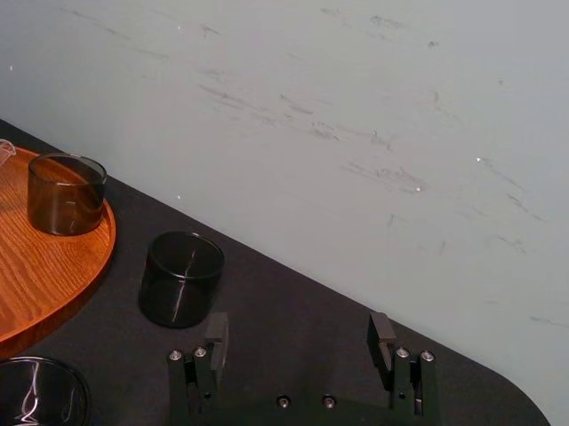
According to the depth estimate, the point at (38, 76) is 18.8 in from the camera.
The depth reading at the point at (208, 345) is 6.1 in.
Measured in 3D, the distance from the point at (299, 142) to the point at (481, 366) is 13.2 in.
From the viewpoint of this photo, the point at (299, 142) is 15.7 in away.
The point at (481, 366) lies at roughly 15.9 in from the camera.
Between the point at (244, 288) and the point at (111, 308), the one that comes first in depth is the point at (111, 308).
